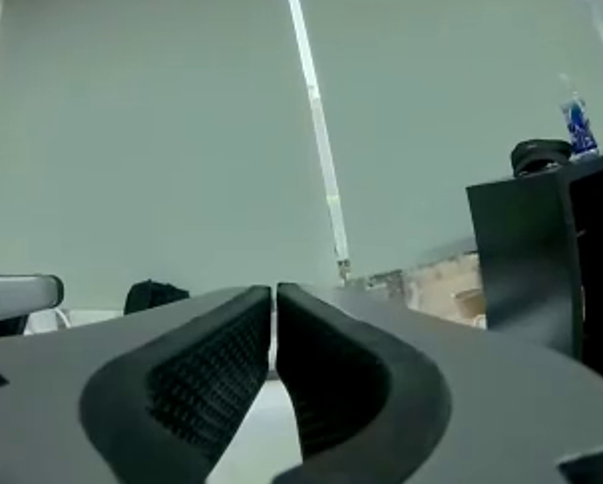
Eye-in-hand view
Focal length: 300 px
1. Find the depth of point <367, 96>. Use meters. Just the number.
1.048
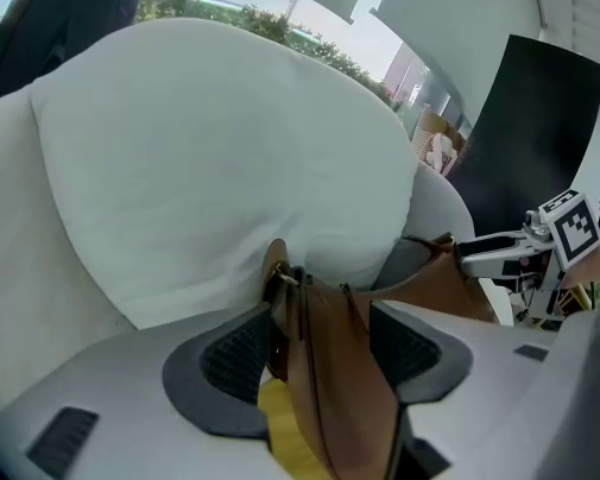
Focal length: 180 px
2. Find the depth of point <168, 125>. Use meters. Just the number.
0.092
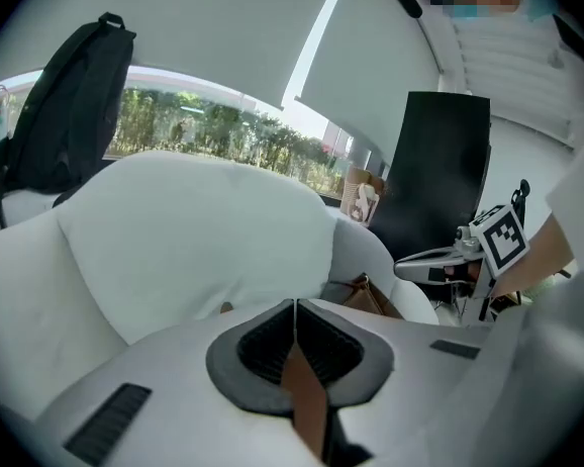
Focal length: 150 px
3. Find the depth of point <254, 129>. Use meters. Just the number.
0.595
